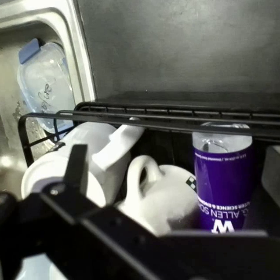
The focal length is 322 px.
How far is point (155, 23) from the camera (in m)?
0.365
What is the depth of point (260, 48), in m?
0.309
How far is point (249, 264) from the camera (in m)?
0.084
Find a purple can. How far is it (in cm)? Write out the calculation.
Pixel: (224, 170)
Opposite edges: (196, 183), (254, 179)
Span in pixels = sqrt((254 - 196)^2 + (183 - 179)^2) = 58 px
Physical span ≈ 4.8 cm
Distance from the camera = focal length * physical span / span in pixels = 322 * 4.8 / 58 = 26.6 cm
